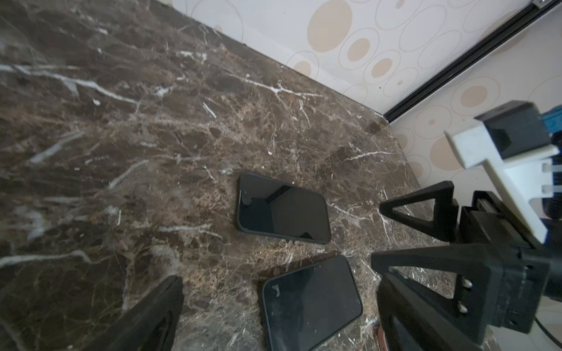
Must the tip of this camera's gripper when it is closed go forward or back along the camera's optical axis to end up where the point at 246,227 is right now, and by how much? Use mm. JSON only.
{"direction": "forward", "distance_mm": 127}

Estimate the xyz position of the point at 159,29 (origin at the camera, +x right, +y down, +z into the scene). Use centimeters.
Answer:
(-17.6, -20.4, 29.3)

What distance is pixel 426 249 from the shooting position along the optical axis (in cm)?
15.2

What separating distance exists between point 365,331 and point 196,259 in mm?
239

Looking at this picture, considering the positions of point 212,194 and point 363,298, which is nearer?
point 212,194

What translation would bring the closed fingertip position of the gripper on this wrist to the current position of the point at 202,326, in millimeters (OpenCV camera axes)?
(-65, 72, 77)

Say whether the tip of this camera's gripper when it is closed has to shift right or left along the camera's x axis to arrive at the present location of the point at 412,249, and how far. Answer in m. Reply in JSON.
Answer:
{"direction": "right", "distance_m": 0.110}

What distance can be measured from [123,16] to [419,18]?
1.975 feet

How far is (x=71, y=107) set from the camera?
0.188 m

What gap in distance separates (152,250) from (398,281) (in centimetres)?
18.8

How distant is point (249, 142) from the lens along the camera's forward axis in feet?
0.964

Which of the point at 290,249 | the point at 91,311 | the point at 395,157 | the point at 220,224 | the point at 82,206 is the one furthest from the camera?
the point at 395,157

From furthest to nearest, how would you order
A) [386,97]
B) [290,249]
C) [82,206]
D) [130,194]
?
[386,97] > [290,249] > [130,194] > [82,206]

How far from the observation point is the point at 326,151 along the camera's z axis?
0.397m

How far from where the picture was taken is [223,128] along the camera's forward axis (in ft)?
0.913

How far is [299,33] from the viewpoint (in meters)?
0.450

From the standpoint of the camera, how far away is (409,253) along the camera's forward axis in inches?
6.20

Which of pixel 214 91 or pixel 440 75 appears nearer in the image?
pixel 214 91

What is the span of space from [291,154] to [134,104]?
0.220 m

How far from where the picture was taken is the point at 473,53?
1.844ft

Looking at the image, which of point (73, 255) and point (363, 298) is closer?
point (73, 255)

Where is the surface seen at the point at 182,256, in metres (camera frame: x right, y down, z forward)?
(-0.090, 0.071, 0.185)

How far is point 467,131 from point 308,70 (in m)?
0.456

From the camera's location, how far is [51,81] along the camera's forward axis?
0.188 m

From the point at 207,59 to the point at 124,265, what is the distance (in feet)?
0.965

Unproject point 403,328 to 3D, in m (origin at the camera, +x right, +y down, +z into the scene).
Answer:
(0.051, 0.058, 0.080)

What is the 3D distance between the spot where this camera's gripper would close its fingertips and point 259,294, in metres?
0.133
